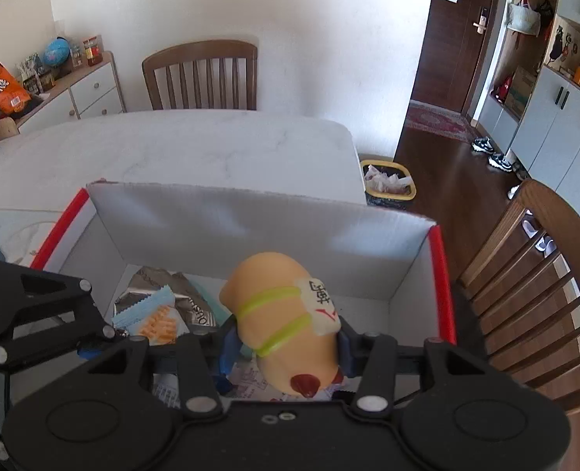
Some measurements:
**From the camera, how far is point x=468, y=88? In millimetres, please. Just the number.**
2200

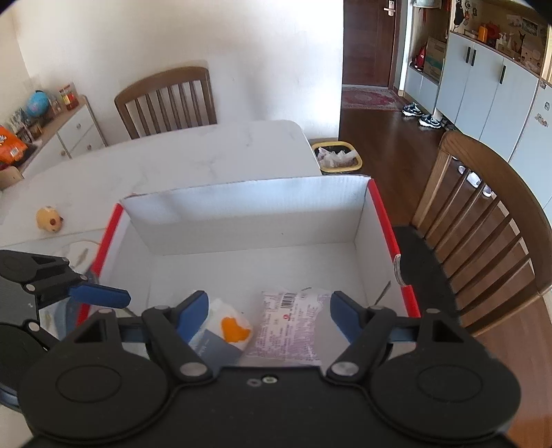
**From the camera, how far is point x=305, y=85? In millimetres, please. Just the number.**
1057

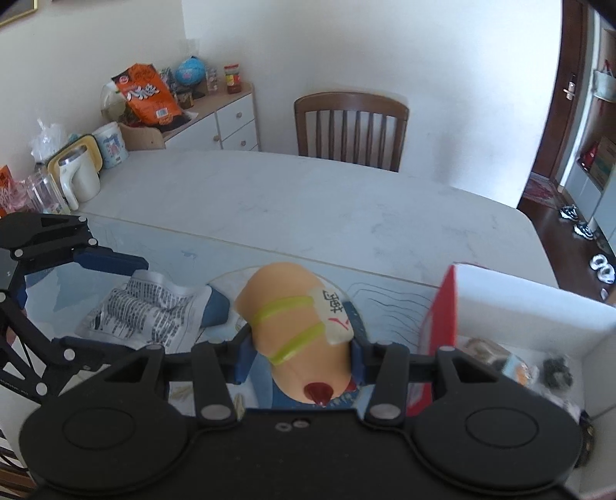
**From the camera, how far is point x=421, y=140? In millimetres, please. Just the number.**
1055

